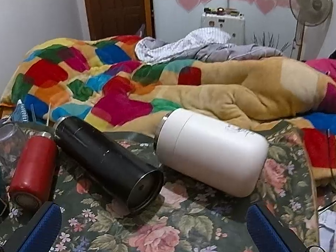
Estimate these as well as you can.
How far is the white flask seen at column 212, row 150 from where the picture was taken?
About 9.8 inches
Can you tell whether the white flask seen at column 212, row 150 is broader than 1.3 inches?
Yep
